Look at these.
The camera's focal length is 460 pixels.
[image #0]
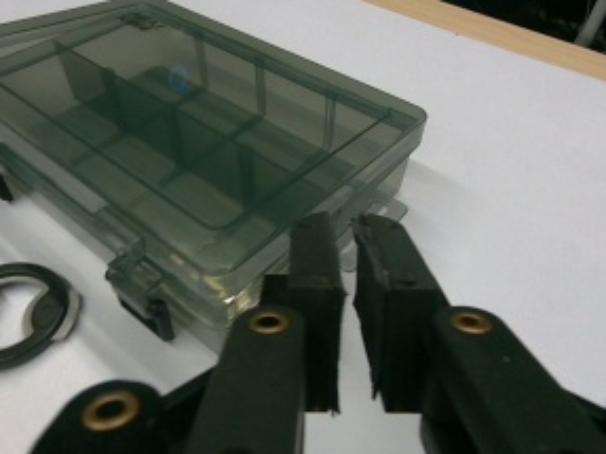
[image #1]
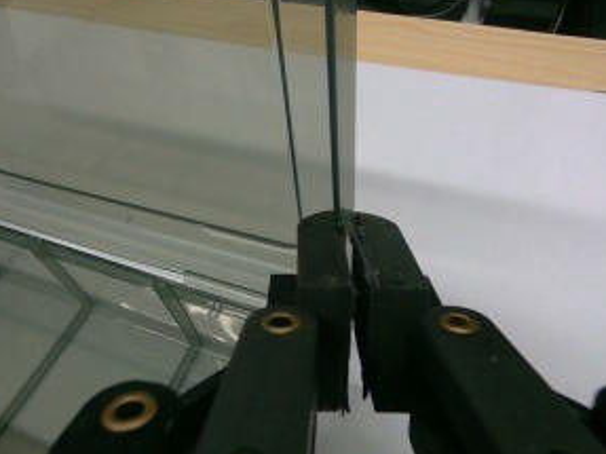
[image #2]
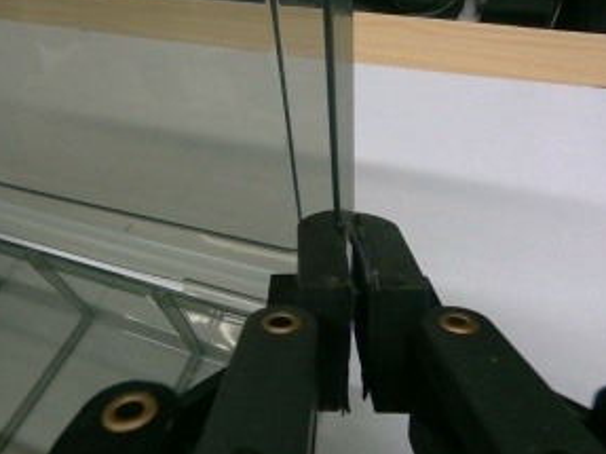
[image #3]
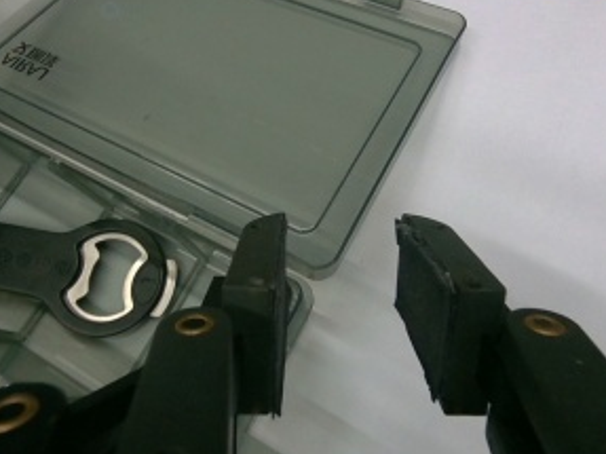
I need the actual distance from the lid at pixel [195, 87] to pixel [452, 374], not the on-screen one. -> 0.18 m
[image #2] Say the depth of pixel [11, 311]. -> 0.18 m
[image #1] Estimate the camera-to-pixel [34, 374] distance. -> 0.16 m
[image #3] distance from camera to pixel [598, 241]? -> 0.17 m
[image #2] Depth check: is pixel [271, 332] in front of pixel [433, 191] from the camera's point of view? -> Yes
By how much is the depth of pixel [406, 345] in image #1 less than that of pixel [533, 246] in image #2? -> 0.10 m
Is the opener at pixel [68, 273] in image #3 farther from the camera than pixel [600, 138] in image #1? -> No
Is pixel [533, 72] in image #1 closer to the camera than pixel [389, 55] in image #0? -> Yes
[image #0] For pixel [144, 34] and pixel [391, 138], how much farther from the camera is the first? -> 0.08 m
